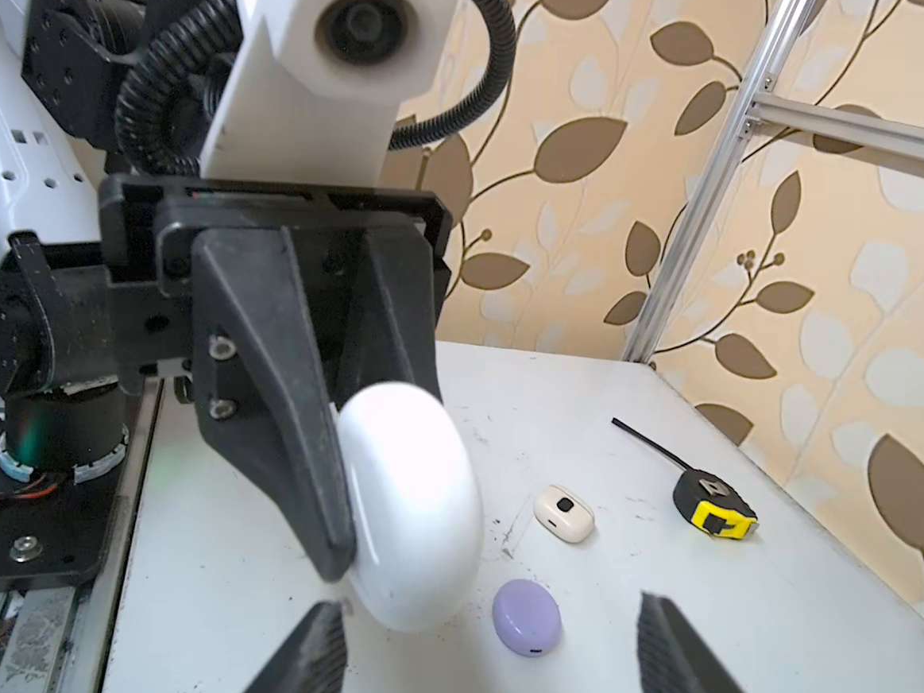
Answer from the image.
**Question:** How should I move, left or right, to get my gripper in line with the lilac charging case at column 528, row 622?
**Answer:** For the lilac charging case at column 528, row 622, it's right.

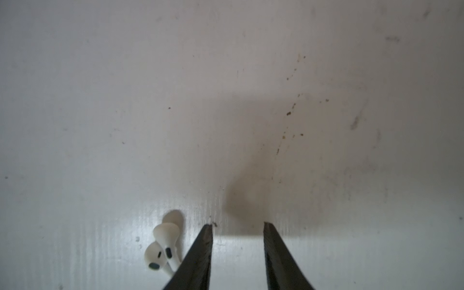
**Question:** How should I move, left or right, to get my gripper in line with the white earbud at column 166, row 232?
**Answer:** For the white earbud at column 166, row 232, it's left.

